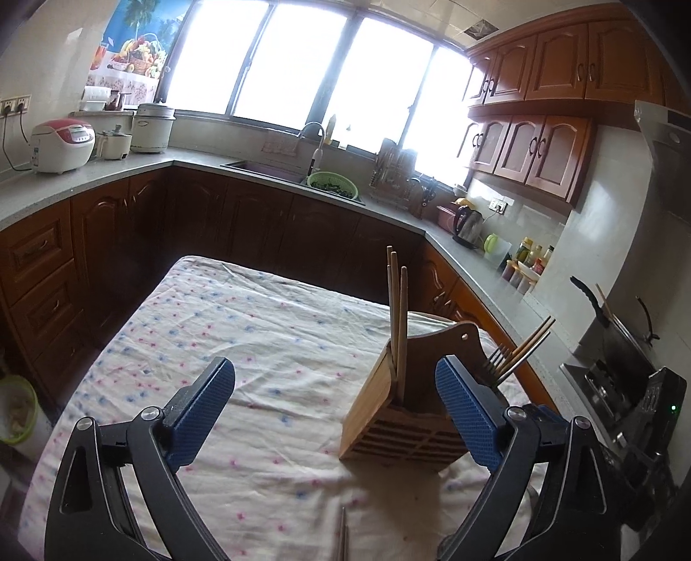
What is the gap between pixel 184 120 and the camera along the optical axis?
148.0 cm

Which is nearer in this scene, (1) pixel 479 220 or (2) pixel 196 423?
(2) pixel 196 423

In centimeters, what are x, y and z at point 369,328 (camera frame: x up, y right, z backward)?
(-9.2, 4.6, -50.8)

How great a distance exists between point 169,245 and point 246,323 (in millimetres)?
1295

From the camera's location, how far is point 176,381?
0.857ft

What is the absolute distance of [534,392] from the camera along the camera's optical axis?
20.04 inches

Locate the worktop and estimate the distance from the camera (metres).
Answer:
[259, 346], 0.369 metres

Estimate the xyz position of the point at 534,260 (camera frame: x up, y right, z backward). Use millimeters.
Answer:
(105, 974, -1134)

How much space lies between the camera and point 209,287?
0.440 meters

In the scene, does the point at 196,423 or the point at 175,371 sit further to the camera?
the point at 175,371

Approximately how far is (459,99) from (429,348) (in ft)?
6.953

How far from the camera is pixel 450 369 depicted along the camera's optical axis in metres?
0.105

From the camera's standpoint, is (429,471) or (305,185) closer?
(429,471)

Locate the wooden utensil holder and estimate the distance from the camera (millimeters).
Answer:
[415, 403], 252 millimeters

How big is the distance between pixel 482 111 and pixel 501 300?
133.4cm

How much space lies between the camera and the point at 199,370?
11.42 inches

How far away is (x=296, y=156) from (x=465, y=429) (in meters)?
1.846

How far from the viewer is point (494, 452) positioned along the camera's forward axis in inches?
2.38

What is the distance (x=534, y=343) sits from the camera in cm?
24.6
